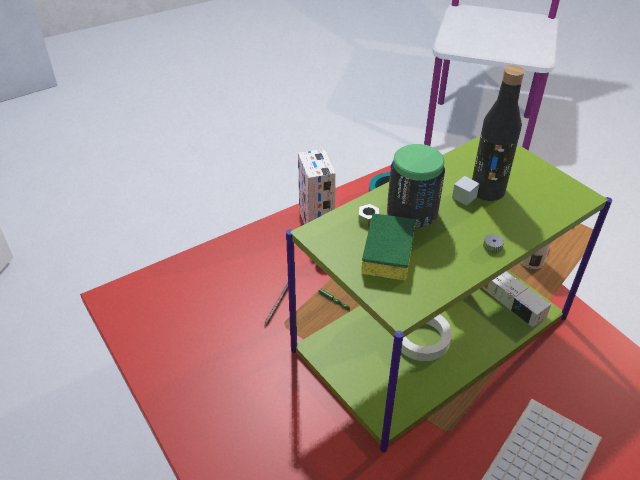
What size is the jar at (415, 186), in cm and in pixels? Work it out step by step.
Real size ≈ 11.6 cm
Edge pixels: (410, 217), (422, 144)
Size in the image = √((422 - 410)² + (217 - 144)²) = 74 px
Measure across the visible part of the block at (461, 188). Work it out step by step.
Real size ≈ 4.4 cm
Edge pixels: (454, 185), (476, 196)
Size in the image = √((476 - 454)² + (196 - 185)²) = 25 px
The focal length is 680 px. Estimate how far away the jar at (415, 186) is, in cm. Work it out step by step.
Depth = focal length · real size / size in the image = 680 · 11.6 / 74 = 106.6 cm
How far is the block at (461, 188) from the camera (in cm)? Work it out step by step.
Depth = focal length · real size / size in the image = 680 · 4.4 / 25 = 119.7 cm
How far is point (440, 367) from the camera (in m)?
1.27
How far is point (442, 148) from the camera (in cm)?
283.2
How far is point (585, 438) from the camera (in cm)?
116.8
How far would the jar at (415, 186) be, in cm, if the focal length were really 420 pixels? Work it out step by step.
Depth = focal length · real size / size in the image = 420 · 11.6 / 74 = 65.8 cm
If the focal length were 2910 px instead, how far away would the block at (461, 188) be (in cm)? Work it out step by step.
Depth = focal length · real size / size in the image = 2910 · 4.4 / 25 = 512.2 cm
